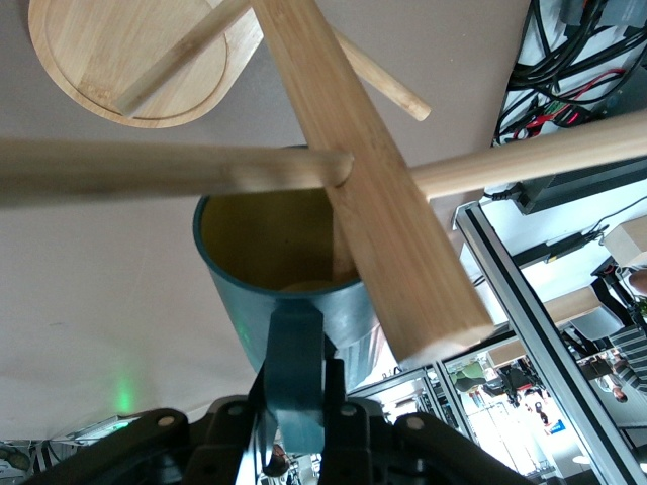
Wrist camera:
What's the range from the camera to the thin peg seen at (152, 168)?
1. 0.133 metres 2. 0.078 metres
2
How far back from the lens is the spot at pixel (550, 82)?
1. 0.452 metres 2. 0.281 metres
1
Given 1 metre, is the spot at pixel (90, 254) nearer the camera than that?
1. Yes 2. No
1
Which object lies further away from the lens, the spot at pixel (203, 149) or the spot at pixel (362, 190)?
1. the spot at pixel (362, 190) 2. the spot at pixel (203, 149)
1
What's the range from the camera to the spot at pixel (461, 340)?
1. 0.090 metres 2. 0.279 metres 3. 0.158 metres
1
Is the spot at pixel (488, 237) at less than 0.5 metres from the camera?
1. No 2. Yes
1
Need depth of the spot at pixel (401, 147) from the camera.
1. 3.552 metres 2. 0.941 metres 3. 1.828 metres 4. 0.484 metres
4
